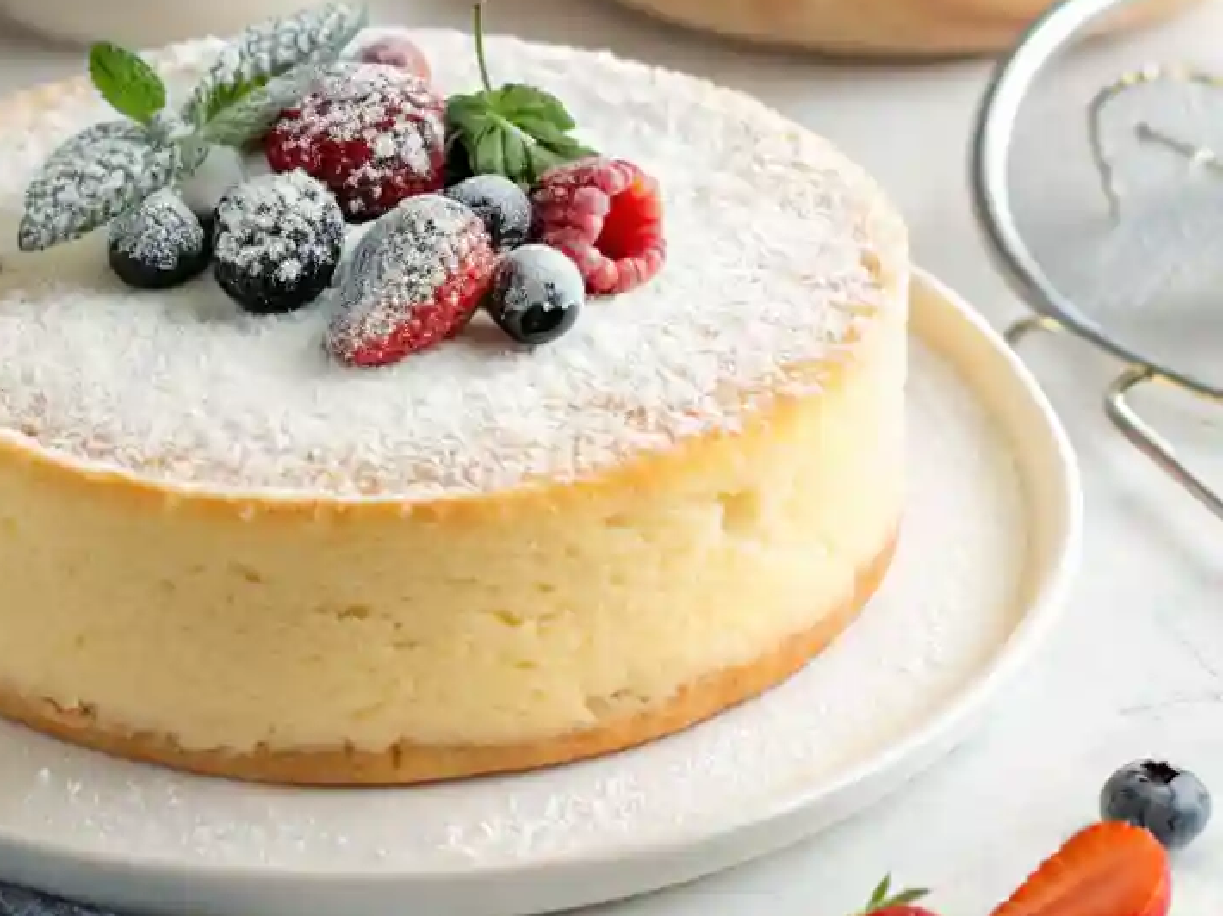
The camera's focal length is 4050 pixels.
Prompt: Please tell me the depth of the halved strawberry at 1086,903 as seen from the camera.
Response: 25.6 inches

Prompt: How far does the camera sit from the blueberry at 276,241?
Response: 27.6 inches

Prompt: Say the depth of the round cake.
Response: 26.3 inches

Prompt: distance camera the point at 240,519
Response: 26.1 inches

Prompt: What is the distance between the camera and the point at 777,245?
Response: 29.0 inches

